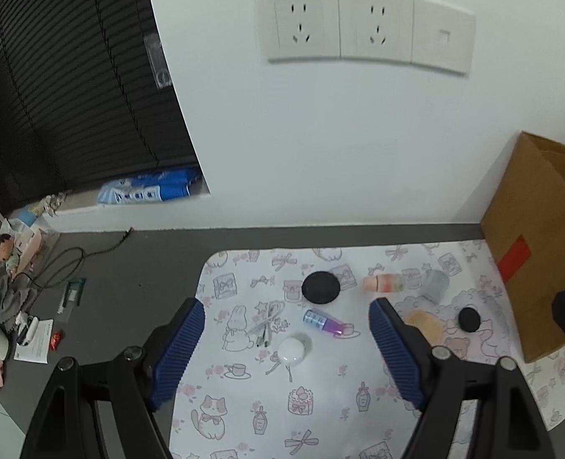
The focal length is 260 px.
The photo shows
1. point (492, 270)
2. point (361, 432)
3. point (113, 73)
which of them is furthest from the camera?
point (492, 270)

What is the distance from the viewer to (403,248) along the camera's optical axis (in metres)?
0.395

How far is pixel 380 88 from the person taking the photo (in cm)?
25.7

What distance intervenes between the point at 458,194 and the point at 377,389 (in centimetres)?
33.6

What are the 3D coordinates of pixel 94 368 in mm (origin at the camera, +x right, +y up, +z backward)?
(-66, -48, -62)

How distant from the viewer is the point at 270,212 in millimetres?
435

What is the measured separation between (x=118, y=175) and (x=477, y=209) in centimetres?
70.4

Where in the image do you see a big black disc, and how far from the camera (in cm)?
[321,286], 35.5 cm

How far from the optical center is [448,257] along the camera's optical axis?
36.9 centimetres

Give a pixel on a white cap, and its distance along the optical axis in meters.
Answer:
[291, 350], 0.302 meters

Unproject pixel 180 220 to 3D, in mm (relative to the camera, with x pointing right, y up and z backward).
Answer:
(-197, 17, -467)

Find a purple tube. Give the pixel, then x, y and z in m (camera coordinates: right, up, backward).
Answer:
[324, 321], at (0.054, -0.120, -0.316)

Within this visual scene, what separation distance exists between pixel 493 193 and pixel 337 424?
1.478ft

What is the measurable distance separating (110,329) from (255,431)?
0.973 feet

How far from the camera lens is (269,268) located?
403mm

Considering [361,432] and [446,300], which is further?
[446,300]

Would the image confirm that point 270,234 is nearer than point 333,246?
No

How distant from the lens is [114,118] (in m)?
0.340

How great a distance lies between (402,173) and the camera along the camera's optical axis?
34.9 centimetres

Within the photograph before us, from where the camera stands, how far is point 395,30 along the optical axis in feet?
0.642
